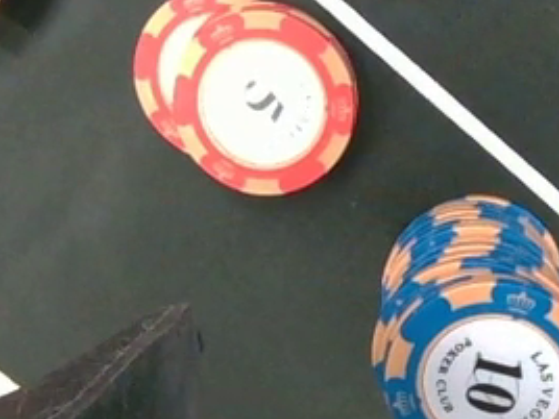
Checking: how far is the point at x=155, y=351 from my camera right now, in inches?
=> 5.0 in
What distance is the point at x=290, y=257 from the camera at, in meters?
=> 0.222 m
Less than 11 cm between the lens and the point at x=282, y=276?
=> Nope
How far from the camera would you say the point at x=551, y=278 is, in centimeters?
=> 17.6 cm
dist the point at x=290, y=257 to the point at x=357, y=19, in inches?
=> 2.3 in
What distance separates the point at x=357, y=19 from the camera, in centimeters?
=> 20.4 cm
